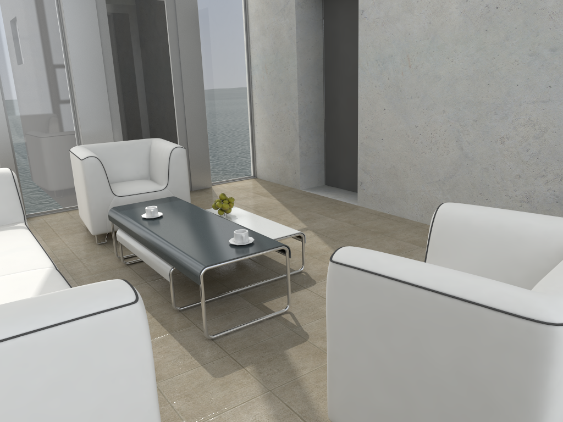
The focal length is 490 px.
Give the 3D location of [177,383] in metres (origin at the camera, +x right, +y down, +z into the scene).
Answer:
(-0.44, 0.73, 2.05)

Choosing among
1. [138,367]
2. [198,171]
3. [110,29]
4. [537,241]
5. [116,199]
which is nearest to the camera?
[138,367]

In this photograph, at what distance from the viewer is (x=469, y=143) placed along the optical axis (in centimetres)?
356

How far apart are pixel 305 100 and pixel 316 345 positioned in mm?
3404

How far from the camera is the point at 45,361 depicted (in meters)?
1.17

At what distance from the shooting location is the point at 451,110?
3629mm

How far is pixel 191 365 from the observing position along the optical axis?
2179 millimetres

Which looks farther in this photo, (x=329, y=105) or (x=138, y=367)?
(x=329, y=105)

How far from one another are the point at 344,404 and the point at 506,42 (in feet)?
8.80

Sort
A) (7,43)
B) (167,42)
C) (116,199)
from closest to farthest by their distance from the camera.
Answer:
(116,199) < (7,43) < (167,42)

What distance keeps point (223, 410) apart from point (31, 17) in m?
4.08

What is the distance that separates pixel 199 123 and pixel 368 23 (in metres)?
2.17

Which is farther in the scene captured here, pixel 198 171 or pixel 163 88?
pixel 198 171

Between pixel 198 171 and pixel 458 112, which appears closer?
pixel 458 112

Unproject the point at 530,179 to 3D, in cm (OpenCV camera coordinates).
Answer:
(165, -21, 323)

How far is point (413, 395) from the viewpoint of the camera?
4.54 ft

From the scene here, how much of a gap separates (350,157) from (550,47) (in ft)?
7.81

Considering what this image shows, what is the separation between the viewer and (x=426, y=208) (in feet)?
13.1

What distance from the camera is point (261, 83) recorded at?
5.60 m

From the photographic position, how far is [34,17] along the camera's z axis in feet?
14.4

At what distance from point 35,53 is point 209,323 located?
11.0 ft

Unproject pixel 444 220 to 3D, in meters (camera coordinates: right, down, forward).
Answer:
(0.65, 0.04, 1.94)

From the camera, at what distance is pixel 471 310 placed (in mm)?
1199
